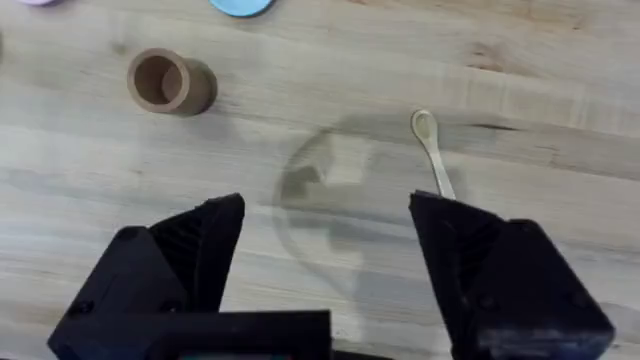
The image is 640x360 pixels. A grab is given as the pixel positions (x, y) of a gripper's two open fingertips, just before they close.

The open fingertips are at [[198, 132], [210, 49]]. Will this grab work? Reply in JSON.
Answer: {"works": false, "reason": "slips"}

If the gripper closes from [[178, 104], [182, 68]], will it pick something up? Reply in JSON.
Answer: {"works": false, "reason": "too_narrow"}

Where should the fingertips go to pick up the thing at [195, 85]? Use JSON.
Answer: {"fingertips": [[162, 124], [185, 46]]}

